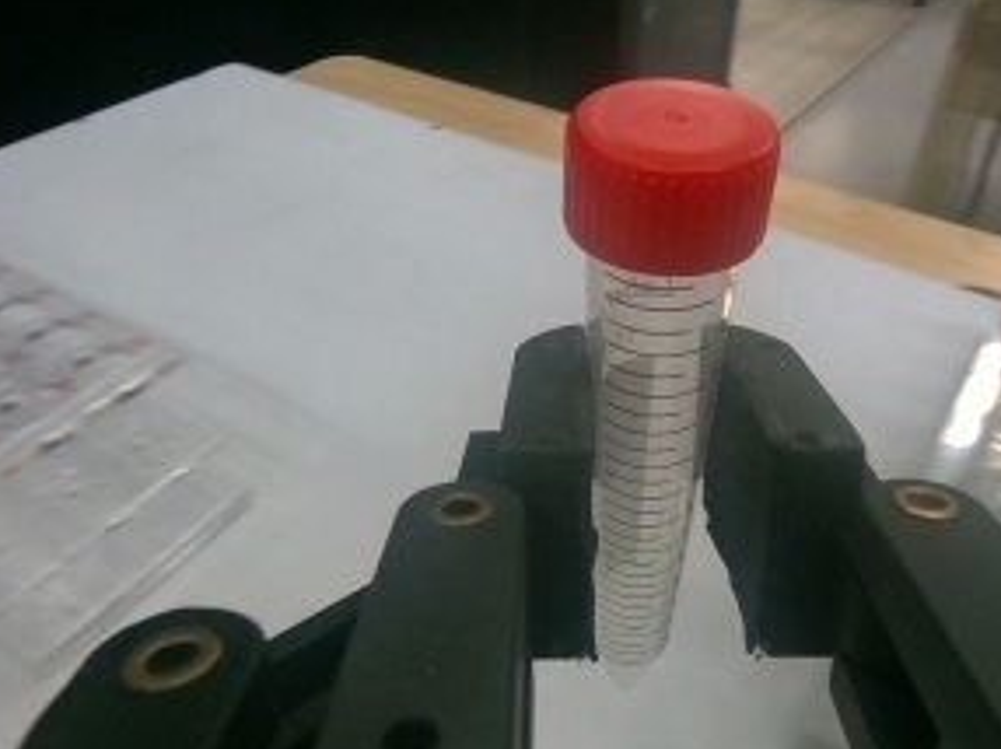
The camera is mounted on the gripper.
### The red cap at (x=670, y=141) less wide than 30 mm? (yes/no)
Yes.

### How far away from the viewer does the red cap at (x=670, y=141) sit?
64 mm.

